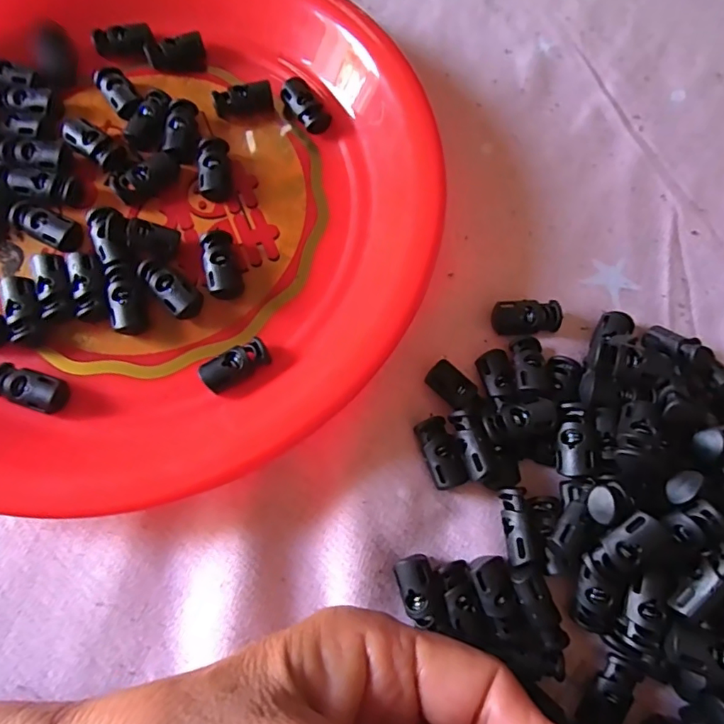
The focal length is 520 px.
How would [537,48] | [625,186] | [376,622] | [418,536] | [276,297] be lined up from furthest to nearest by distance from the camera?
[537,48] > [625,186] > [276,297] > [418,536] > [376,622]

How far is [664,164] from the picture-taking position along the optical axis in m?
0.254

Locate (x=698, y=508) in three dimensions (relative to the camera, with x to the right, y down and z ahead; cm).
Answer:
(11.3, 4.9, 17.2)

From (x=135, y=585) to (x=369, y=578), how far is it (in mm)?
85

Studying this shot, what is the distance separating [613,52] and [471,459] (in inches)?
9.38

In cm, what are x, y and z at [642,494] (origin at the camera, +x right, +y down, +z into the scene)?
(10.1, 4.8, 18.6)

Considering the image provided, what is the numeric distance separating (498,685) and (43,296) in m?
0.212

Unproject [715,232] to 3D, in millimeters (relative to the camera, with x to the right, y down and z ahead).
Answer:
(167, -61, 244)

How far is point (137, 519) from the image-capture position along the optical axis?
0.638 feet

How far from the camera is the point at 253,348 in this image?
20.8 centimetres

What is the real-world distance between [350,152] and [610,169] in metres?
0.127

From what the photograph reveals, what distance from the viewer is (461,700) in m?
0.145

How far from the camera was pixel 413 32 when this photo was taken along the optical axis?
27.8 cm

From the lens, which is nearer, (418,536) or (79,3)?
(418,536)

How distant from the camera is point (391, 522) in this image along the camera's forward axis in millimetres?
195

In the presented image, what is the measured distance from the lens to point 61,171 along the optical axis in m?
0.229

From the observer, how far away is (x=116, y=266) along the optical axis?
212mm

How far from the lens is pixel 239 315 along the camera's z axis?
0.716ft

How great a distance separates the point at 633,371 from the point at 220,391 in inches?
6.24

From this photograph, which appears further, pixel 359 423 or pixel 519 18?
pixel 519 18

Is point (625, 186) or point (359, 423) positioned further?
point (625, 186)

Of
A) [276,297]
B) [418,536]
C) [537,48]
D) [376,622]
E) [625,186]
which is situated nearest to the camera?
[376,622]

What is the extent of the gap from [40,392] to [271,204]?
12.0 centimetres
